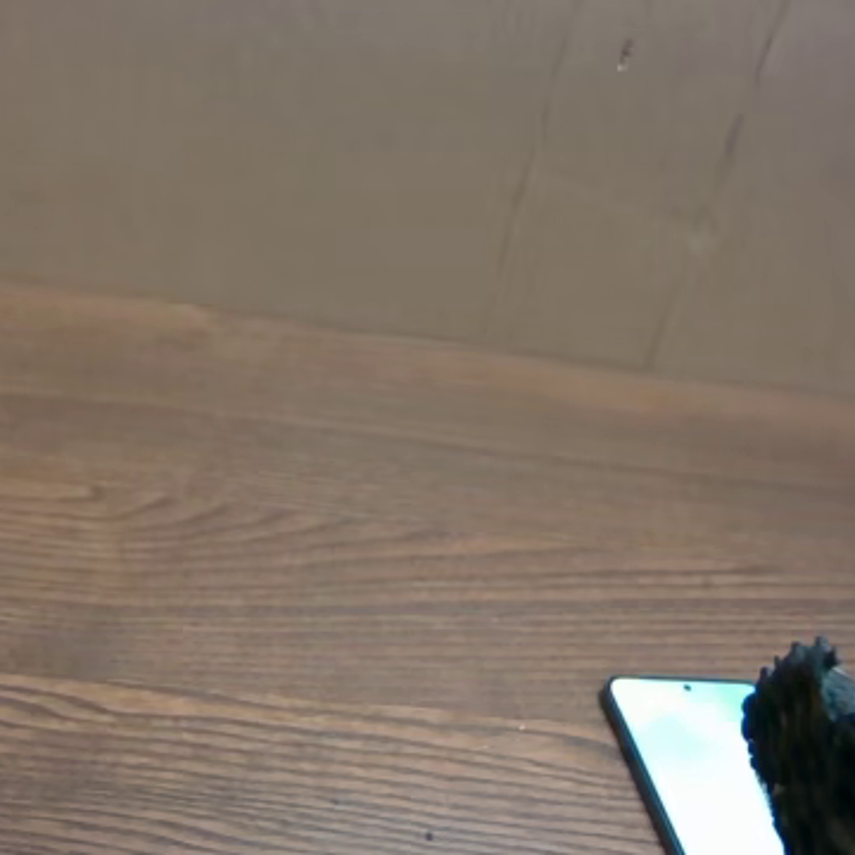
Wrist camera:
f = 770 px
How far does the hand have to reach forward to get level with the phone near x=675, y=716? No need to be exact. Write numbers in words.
one hundred fifty-nine millimetres
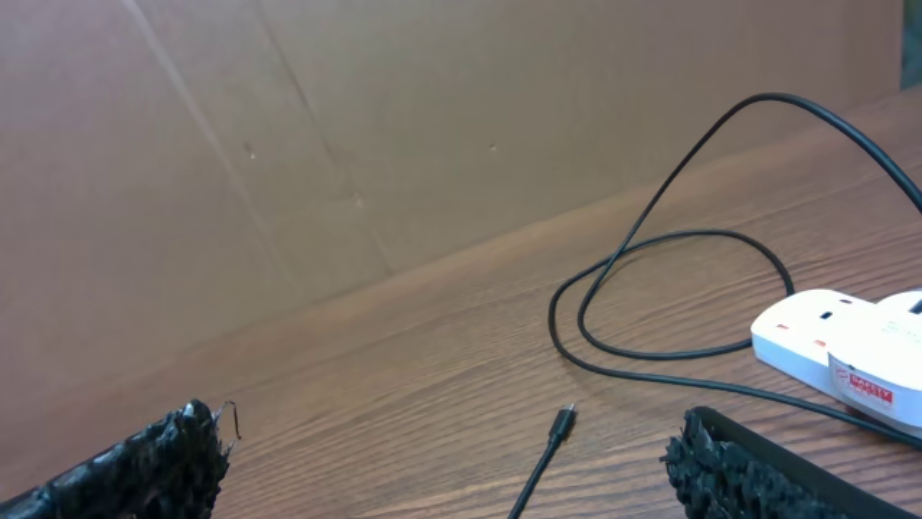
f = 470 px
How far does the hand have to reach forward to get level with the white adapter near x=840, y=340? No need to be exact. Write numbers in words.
one hundred thirty-seven millimetres
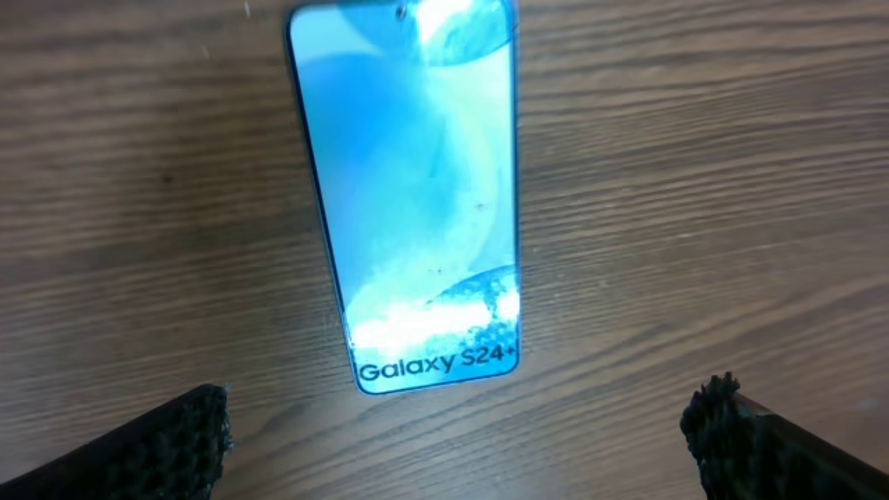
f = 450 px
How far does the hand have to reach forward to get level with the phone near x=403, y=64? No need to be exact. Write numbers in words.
ninety-one millimetres
